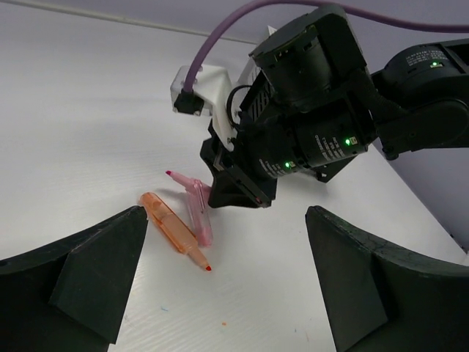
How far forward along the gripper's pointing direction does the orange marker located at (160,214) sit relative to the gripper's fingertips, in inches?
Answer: about 3.8 in
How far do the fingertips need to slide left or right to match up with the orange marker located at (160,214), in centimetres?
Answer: 8.2 cm left
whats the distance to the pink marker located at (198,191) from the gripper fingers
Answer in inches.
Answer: about 8.8 in
